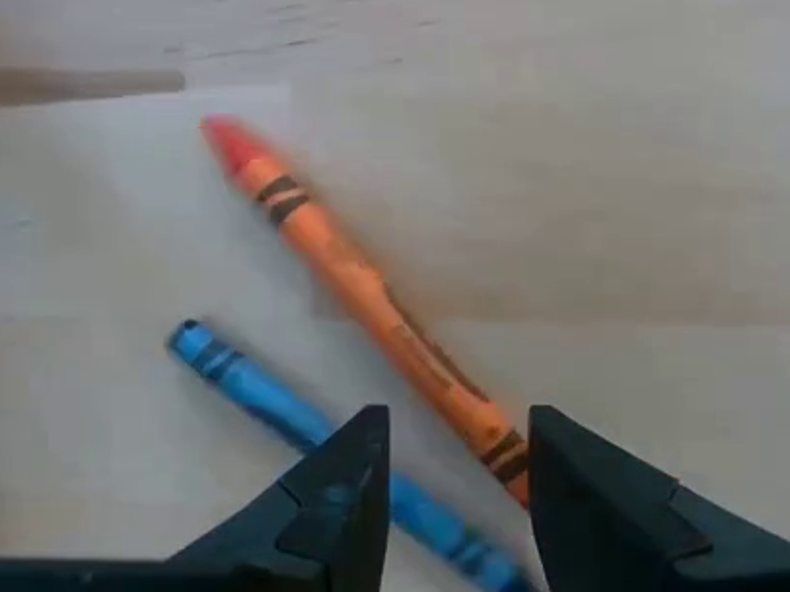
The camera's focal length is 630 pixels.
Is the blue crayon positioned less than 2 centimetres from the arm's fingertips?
no
